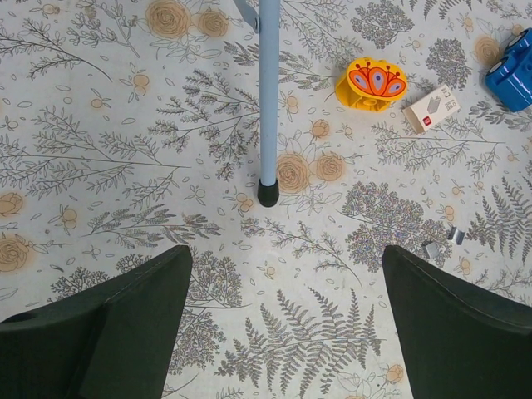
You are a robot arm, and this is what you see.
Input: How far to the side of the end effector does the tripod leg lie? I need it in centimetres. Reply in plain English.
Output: My estimate is 1.5 cm to the left.
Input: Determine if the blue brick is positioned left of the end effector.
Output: no
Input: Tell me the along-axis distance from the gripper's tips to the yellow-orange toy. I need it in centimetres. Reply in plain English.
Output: Still 22.4 cm.
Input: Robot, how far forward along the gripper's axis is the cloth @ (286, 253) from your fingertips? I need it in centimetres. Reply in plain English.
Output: About 9.7 cm along the axis.
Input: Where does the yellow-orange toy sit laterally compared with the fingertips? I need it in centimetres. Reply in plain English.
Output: For the yellow-orange toy: 7.5 cm to the right.
